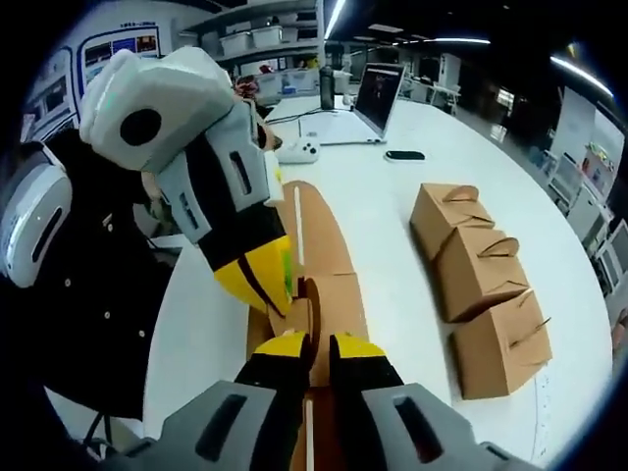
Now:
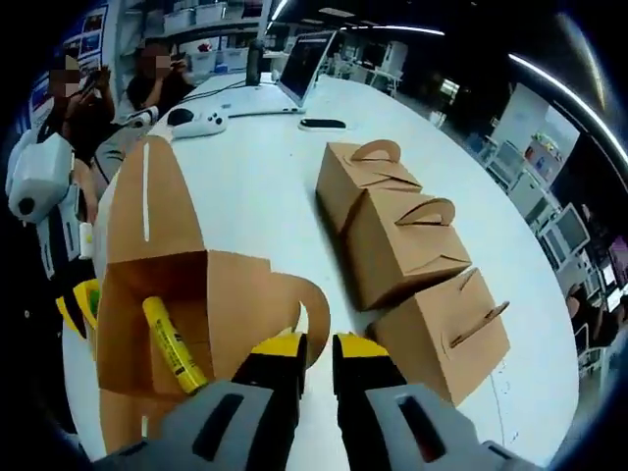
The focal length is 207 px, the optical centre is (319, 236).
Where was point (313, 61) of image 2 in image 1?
[389, 94]
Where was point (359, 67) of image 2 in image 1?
[418, 83]
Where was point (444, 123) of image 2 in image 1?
[505, 138]
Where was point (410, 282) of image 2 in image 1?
[486, 300]
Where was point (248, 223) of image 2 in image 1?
[358, 249]
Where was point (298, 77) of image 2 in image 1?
[375, 107]
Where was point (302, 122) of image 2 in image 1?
[387, 153]
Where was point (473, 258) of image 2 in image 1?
[532, 282]
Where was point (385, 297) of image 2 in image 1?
[466, 312]
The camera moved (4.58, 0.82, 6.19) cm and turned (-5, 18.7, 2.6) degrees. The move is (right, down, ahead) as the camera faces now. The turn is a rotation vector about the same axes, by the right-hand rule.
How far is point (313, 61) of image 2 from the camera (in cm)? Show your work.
In image 1: (389, 94)
Lens distortion: too large to triangulate
Depth by eye ≈ 42.1 cm
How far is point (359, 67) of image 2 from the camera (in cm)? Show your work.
In image 1: (418, 83)
Lens distortion: too large to triangulate
Depth by eye ≈ 439.1 cm
